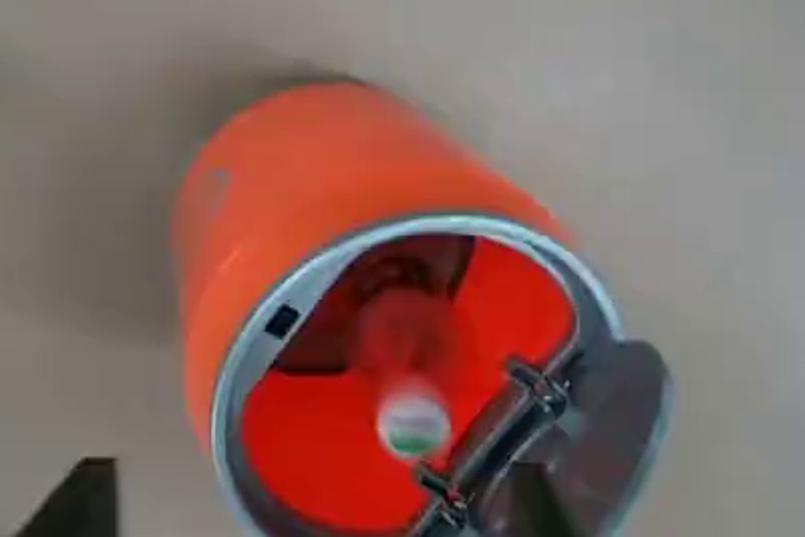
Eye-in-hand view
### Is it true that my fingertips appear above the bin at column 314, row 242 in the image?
no

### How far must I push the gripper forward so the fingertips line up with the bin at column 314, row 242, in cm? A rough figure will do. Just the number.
11

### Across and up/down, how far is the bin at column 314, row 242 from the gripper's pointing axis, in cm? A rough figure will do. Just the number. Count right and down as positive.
[-1, -3]

